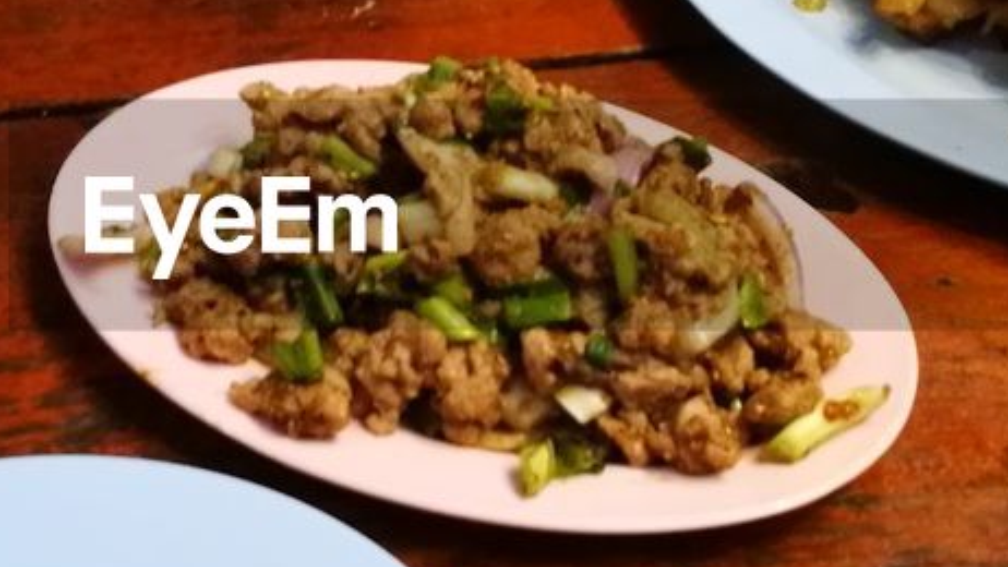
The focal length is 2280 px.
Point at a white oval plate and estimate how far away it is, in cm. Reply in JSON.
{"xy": [437, 463], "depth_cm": 48.2}
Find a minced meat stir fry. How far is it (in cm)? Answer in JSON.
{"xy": [513, 282], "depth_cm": 51.0}
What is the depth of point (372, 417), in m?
0.49
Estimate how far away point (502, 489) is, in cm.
47.6
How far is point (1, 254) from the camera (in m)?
0.56
